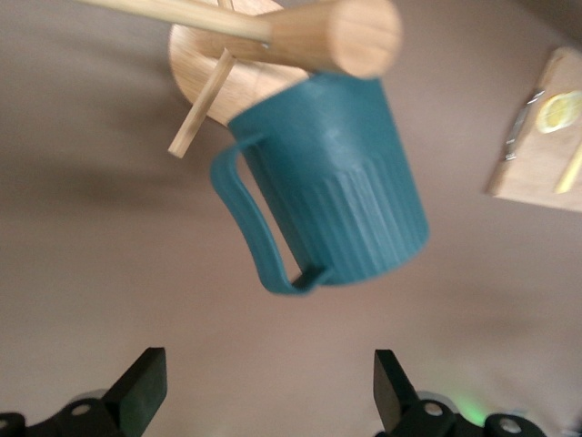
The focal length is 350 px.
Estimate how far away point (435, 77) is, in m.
0.466
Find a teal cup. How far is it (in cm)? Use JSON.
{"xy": [320, 146], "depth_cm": 15.3}
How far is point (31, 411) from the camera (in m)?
0.454
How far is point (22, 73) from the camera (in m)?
0.305
